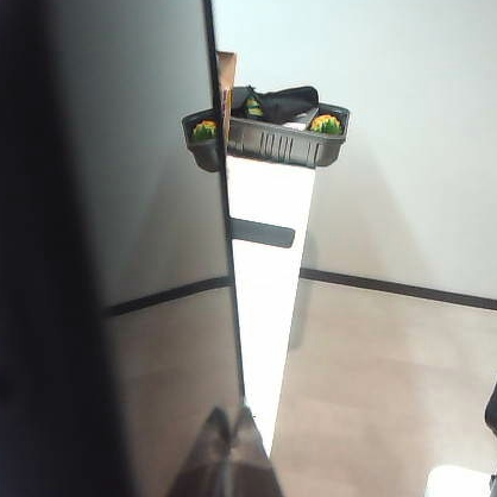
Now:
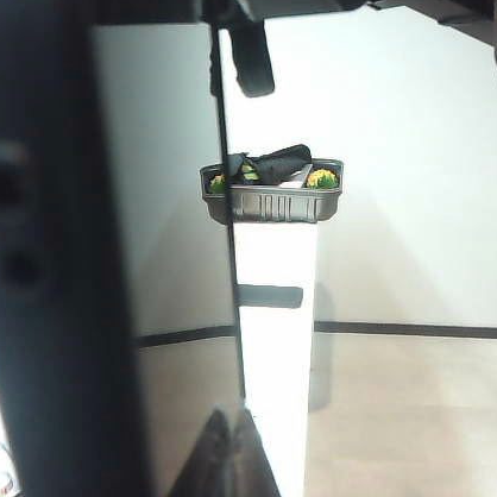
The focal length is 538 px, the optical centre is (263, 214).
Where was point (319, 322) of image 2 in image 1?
[302, 268]
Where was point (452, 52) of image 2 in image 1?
[479, 11]
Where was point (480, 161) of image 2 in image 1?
[487, 129]
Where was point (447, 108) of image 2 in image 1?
[464, 70]
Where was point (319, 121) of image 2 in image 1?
[331, 66]
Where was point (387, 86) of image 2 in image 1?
[406, 38]
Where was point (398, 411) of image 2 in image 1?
[367, 362]
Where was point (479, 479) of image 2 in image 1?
[435, 434]
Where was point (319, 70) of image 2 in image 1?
[339, 11]
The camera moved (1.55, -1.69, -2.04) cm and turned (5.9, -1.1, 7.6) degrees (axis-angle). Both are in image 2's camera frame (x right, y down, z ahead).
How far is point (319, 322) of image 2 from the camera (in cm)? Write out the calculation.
Same point in image 1: (302, 268)
Lens distortion: small
With the camera's turn undone = (302, 268) rotated by (-5.9, 1.1, -7.6) degrees = (324, 318)
Disparity in x = 324 − 319 = 5 px, too small to triangulate
Depth by eye ≈ 242.2 cm
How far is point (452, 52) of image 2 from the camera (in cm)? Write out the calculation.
Same point in image 1: (479, 11)
Lens distortion: small
With the camera's turn undone = (479, 11) rotated by (-5.9, 1.1, -7.6) degrees = (459, 44)
Disparity in y = 44 − 52 = -8 px, too small to triangulate
Depth by eye ≈ 198.0 cm
